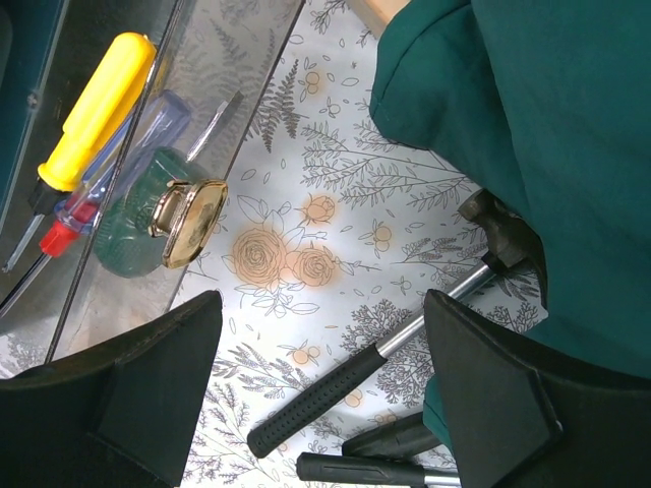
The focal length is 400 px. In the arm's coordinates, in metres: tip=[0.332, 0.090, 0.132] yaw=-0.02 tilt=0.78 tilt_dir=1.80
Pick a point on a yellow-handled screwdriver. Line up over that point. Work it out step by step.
Yellow-handled screwdriver: at (112, 92)
Where the gripper would land: (366, 256)
Error right in the image ≈ -0.100 m
Error up in the image ≈ 0.084 m
Image right, in the arm's axes = (cos(yaw), sin(yaw)) = (cos(-0.02), sin(-0.02)) = (1.000, -0.020)
Image up, in the arm's axes = (-sin(yaw), cos(yaw)) = (0.020, 1.000)
Move = error right × image right + error up × image up = -0.100 × (1.000, -0.020) + 0.084 × (0.020, 1.000) = (-0.098, 0.086) m
New position = tip + move = (0.332, 0.090) + (-0.098, 0.086) = (0.234, 0.176) m
Length of the move = √((-0.098)² + 0.086²) = 0.130 m
Lined up before the move (within 0.02 m)? 0.130 ≥ 0.02, so no
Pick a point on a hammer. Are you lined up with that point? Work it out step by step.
Hammer: at (514, 244)
Where the gripper would land: (366, 256)
Error right in the image ≈ 0.086 m
Error up in the image ≈ 0.013 m
Image right, in the arm's axes = (cos(yaw), sin(yaw)) = (cos(-0.02), sin(-0.02)) = (1.000, -0.020)
Image up, in the arm's axes = (-sin(yaw), cos(yaw)) = (0.020, 1.000)
Move = error right × image right + error up × image up = 0.086 × (1.000, -0.020) + 0.013 × (0.020, 1.000) = (0.086, 0.011) m
New position = tip + move = (0.332, 0.090) + (0.086, 0.011) = (0.418, 0.101) m
Length of the move = √(0.086² + 0.011²) = 0.087 m
Lined up (within 0.02 m)? 0.087 ≥ 0.02, so no
